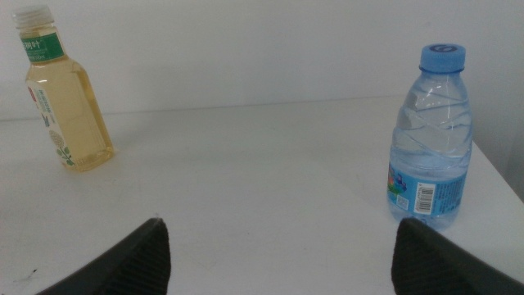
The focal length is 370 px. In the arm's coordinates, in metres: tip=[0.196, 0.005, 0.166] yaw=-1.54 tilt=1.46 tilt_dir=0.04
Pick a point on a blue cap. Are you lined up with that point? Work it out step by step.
Blue cap: at (443, 57)
Spot straight below the gripper: below the image
Error right in the image: about 0.129 m
Error up in the image: about 0.181 m
Image right, in the arm's axes = (cos(yaw), sin(yaw)) = (cos(-1.54), sin(-1.54)) = (0.031, -1.000)
Image up, in the arm's axes = (-sin(yaw), cos(yaw)) = (1.000, 0.031)
Move = error right * image right + error up * image up = 0.129 * (0.031, -1.000) + 0.181 * (1.000, 0.031) = (0.185, -0.123) m
Goal = tip + move = (0.196, 0.005) + (0.185, -0.123) = (0.381, -0.118) m
Distance to move = sqrt(0.185^2 + (-0.123)^2) = 0.222 m
Lined up (within 0.02 m)? 0.222 >= 0.02, so no
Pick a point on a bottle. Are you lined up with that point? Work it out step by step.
Bottle: at (57, 80)
Spot straight below the gripper: below the image
Error right in the image: about -0.250 m
Error up in the image: about 0.336 m
Image right, in the arm's axes = (cos(yaw), sin(yaw)) = (cos(-1.54), sin(-1.54)) = (0.031, -1.000)
Image up, in the arm's axes = (-sin(yaw), cos(yaw)) = (1.000, 0.031)
Move = error right * image right + error up * image up = -0.250 * (0.031, -1.000) + 0.336 * (1.000, 0.031) = (0.328, 0.260) m
Goal = tip + move = (0.196, 0.005) + (0.328, 0.260) = (0.524, 0.265) m
Distance to move = sqrt(0.328^2 + 0.260^2) = 0.419 m
Lined up (within 0.02 m)? 0.419 >= 0.02, so no
